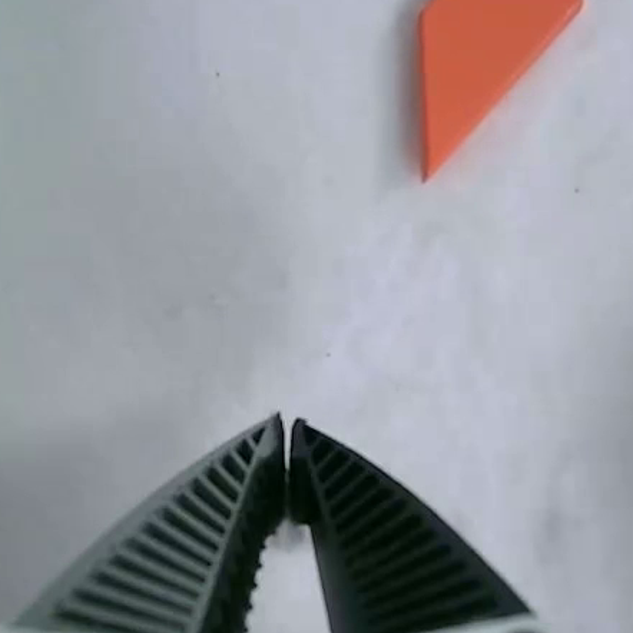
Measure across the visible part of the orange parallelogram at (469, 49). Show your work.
Physical size ≈ 2.5 cm
Edges: (422, 7), (512, 87)
Size in pixels = √((512 - 422)² + (87 - 7)²) = 120 px
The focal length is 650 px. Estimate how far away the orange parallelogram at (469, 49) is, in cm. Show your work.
Depth = focal length · physical size / size in pixels = 650 · 2.5 / 120 = 13.5 cm
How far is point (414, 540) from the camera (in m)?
0.092
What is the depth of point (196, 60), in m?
0.149
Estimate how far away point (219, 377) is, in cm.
15.3
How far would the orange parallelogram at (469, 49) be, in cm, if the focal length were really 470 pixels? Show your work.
Depth = focal length · physical size / size in pixels = 470 · 2.5 / 120 = 9.8 cm
